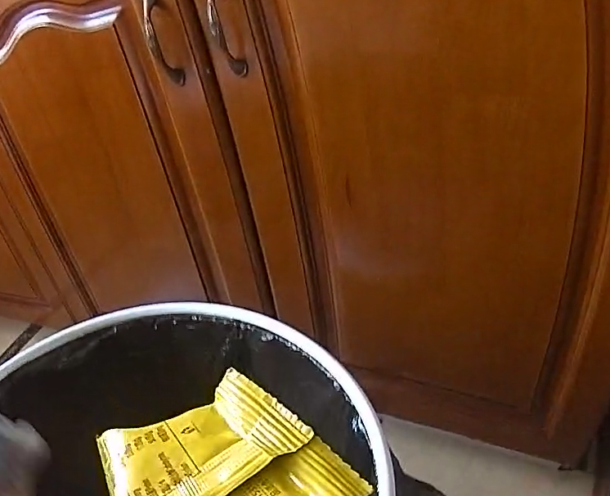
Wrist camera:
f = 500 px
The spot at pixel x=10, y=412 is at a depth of 194 mm.
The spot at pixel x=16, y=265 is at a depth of 847 mm.
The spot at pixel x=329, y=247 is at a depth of 559 mm.
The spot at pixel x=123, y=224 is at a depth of 663 mm.
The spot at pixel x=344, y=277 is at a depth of 574 mm.
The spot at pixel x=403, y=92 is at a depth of 425 mm.
